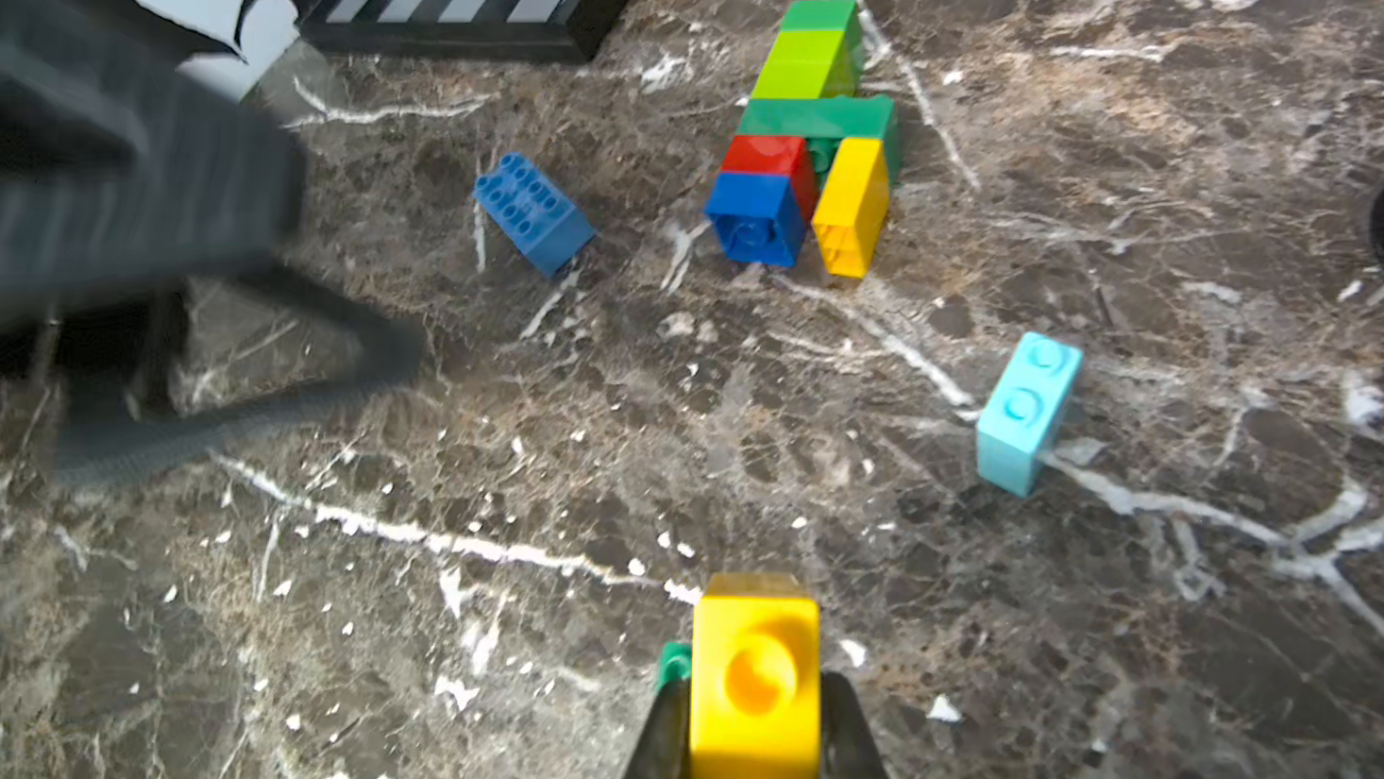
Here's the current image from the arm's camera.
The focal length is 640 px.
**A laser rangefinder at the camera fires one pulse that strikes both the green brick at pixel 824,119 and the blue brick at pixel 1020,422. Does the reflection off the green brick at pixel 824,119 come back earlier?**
no

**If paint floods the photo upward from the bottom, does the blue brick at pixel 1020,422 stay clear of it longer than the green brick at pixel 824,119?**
no

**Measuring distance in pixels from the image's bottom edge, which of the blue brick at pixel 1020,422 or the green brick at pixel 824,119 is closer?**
the blue brick

